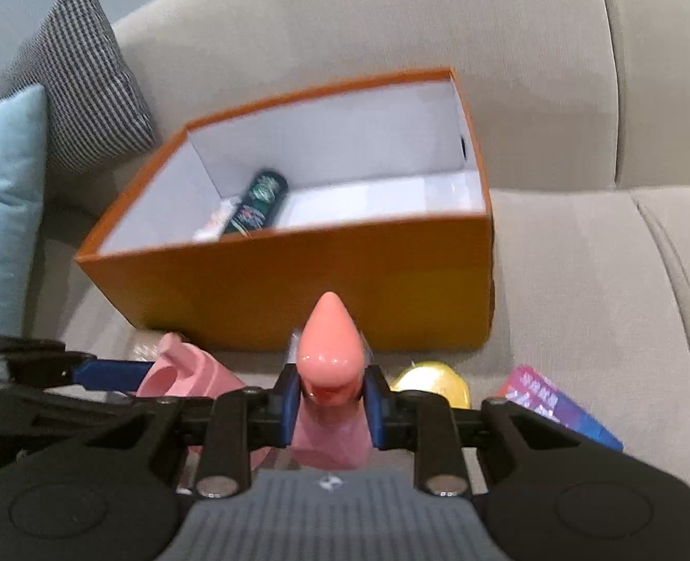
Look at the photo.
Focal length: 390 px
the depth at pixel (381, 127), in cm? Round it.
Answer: It's roughly 36 centimetres from the lens.
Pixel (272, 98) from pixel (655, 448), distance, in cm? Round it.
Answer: Close to 46 centimetres.
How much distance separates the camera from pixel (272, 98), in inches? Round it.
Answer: Looks like 14 inches.
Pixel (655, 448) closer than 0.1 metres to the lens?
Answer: No
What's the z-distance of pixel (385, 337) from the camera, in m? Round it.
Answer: That's 0.27 metres.
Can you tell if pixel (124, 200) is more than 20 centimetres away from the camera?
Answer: Yes
